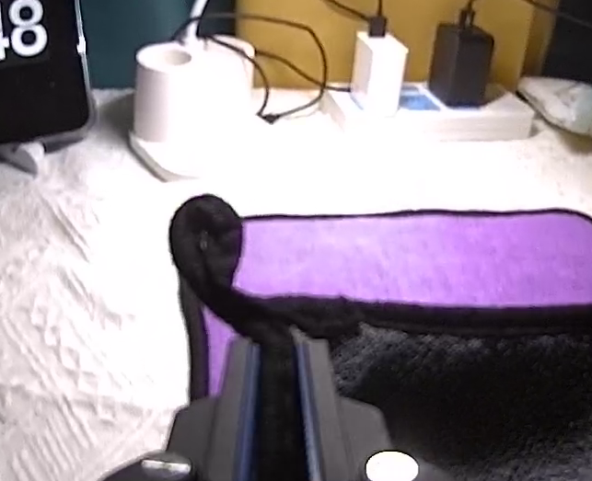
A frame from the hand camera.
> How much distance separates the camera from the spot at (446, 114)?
18.4 inches
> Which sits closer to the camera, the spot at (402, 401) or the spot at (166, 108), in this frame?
The spot at (402, 401)
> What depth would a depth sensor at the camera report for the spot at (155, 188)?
14.7 inches
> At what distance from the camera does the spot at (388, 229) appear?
14.1 inches
